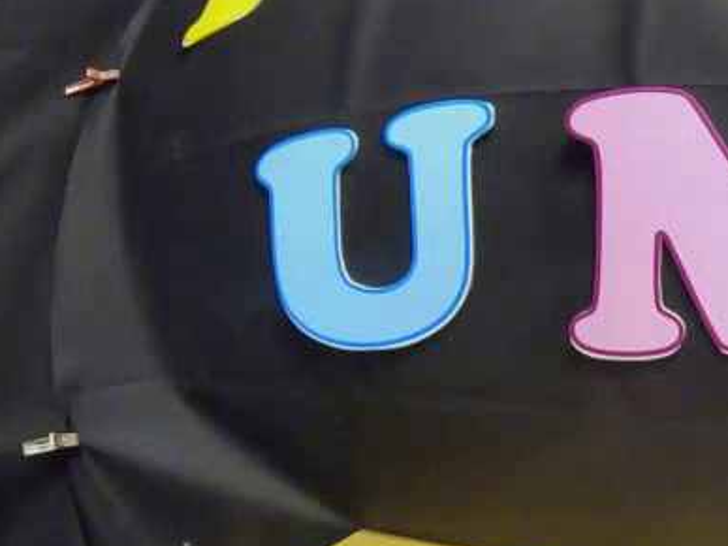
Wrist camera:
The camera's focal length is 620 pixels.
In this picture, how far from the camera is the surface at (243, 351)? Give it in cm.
around 77.0 cm

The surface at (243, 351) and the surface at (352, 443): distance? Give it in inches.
around 7.8 in

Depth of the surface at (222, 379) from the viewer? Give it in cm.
around 79.9 cm

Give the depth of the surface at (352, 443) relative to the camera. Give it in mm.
around 700 mm

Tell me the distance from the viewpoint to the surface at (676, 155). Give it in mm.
around 447 mm

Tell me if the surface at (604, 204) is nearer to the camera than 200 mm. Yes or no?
no

